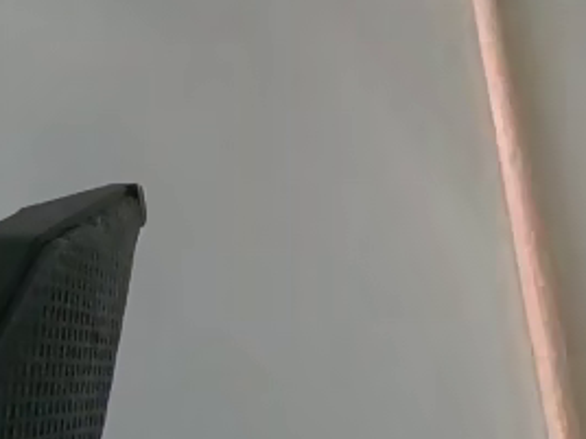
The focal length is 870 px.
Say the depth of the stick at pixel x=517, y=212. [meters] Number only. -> 0.196
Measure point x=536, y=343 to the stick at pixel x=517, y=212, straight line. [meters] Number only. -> 0.030
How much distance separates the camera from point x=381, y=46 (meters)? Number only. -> 0.198
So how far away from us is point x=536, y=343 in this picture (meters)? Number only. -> 0.193
